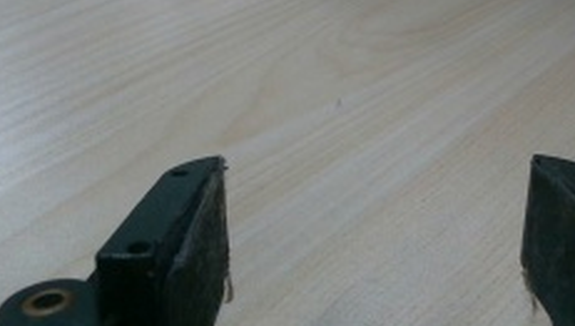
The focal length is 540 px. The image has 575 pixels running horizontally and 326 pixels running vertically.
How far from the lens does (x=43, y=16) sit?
0.838 feet

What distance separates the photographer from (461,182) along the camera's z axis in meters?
0.171

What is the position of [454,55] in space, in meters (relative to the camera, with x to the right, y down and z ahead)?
(0.071, -0.046, 0.225)

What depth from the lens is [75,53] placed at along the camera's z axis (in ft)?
0.759

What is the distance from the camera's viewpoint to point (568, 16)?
0.249m

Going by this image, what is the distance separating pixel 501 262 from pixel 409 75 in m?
0.092

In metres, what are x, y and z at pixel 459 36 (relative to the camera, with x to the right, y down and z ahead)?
(0.077, -0.057, 0.236)

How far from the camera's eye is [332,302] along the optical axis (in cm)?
14.1

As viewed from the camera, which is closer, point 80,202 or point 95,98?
point 80,202

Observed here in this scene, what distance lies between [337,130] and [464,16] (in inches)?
4.19

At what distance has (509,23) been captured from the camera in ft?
0.801

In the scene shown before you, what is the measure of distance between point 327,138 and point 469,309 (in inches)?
3.01

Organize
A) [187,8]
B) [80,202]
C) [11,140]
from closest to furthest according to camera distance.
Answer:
[80,202] < [11,140] < [187,8]

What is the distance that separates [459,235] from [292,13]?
0.465 ft

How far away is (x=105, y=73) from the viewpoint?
22.1 centimetres

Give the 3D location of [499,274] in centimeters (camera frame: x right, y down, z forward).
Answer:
(5.8, 3.1, 14.5)

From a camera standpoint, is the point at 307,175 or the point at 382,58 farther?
the point at 382,58

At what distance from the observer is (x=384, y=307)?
0.456 ft

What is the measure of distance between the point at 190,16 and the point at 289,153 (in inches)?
4.14

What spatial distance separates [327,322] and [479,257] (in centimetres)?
4.8

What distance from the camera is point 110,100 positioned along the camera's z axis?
0.206m

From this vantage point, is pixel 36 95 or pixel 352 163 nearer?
pixel 352 163

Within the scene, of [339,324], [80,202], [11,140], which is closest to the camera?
[339,324]
